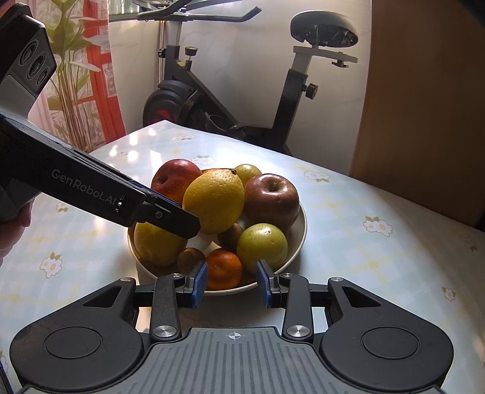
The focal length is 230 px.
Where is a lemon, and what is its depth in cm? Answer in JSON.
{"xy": [214, 197], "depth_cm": 19.0}
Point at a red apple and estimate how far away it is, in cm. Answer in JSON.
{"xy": [272, 200], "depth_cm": 21.4}
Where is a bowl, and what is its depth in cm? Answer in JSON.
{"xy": [148, 272], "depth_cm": 18.6}
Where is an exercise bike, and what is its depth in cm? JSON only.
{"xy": [182, 100], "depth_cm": 88.9}
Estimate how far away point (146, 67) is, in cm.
107.0
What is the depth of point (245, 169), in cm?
27.5
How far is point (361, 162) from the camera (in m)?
0.36
